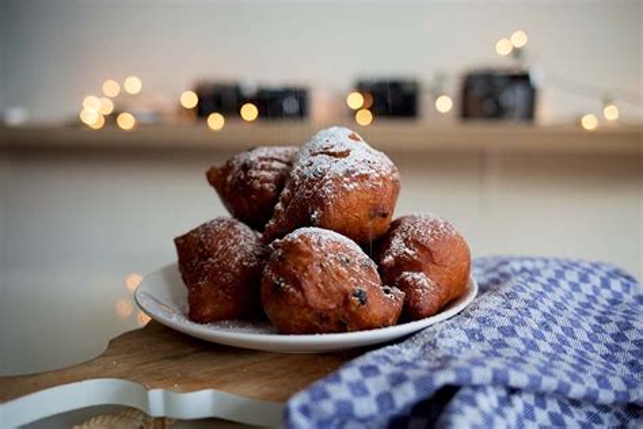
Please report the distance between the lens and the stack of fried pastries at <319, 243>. 50.7 cm from the camera.
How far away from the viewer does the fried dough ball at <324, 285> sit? It's about 50.0 cm away.
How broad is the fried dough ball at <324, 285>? The fried dough ball at <324, 285>: about 7.2 cm.
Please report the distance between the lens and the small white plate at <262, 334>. Approximately 50.5 cm.
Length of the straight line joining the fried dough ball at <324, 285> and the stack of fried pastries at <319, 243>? Best guess: 2.2 cm.
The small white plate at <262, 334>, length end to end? Maybe 16.7 cm.
